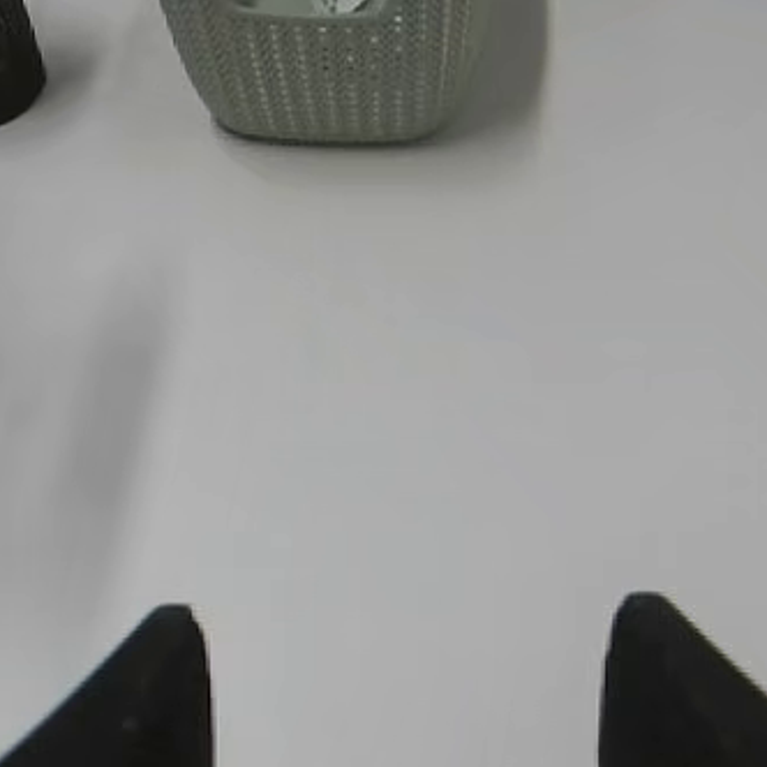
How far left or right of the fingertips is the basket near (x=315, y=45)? 1.3 in to the left.
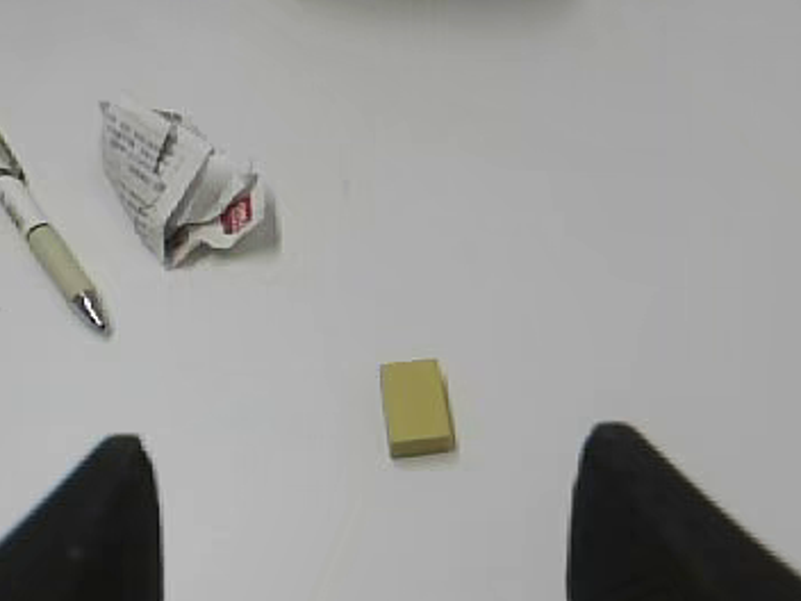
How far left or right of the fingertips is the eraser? 0.8 in to the right.
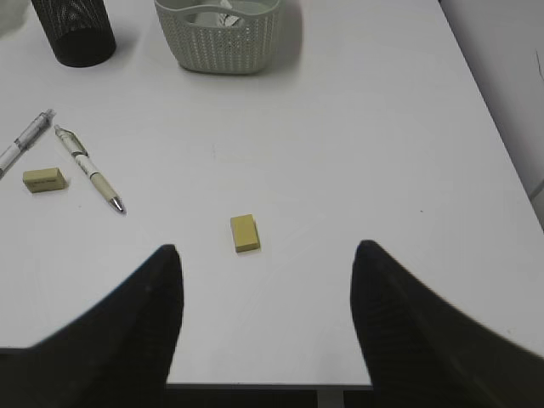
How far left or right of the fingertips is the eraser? 0.7 in to the left.
